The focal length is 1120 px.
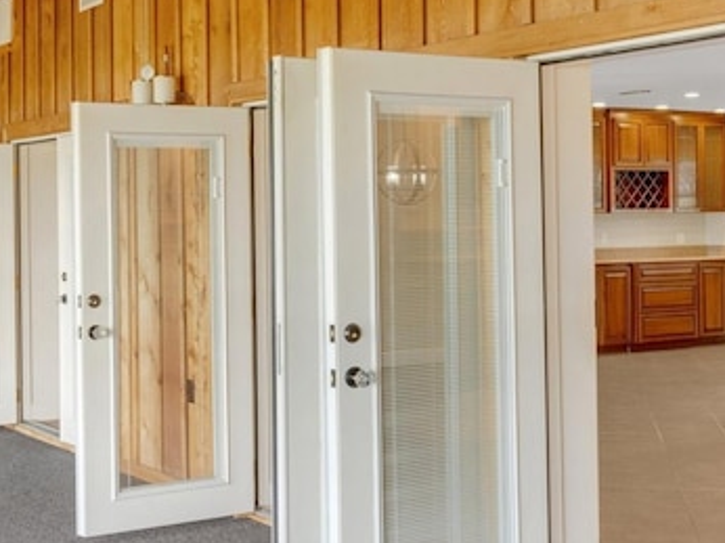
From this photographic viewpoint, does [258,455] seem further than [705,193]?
No

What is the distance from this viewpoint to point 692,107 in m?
11.8

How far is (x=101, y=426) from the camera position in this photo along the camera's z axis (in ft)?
16.4

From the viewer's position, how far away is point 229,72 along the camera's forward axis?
528 centimetres

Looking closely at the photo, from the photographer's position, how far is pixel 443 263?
3.81m

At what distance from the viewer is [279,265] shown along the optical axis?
12.3 ft

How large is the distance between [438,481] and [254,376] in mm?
1739

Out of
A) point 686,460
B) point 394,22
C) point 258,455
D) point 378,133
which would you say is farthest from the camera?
point 686,460

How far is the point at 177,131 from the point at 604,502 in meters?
2.79

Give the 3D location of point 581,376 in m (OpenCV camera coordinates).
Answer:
(0.77, 0.37, 4.12)

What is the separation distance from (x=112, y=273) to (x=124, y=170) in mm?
475

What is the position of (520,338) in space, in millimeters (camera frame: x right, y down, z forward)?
(523, 220, 3856)

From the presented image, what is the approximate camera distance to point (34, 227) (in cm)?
768

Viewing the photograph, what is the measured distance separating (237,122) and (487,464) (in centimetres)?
209

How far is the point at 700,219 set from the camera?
41.3 ft

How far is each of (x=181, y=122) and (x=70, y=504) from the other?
2020 mm

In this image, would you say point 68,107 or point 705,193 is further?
point 705,193

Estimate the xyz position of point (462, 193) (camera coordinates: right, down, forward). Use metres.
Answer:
(0.33, -0.26, 3.84)

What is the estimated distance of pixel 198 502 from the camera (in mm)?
5232

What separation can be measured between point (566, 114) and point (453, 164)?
0.52 m

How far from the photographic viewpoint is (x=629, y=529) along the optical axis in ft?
17.5

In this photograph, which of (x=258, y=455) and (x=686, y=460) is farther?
(x=686, y=460)

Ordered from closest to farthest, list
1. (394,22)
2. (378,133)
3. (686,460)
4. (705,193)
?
(378,133) → (394,22) → (686,460) → (705,193)
